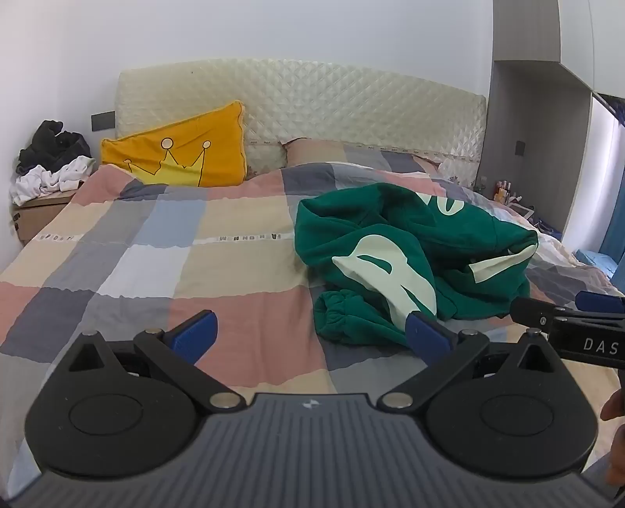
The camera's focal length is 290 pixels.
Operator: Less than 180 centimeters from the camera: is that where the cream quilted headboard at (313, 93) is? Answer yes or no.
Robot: Yes
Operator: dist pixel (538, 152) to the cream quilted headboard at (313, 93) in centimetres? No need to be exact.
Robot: 132
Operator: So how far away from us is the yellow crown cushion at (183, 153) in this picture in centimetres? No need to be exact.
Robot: 101
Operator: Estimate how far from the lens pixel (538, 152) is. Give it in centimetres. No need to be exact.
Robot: 126
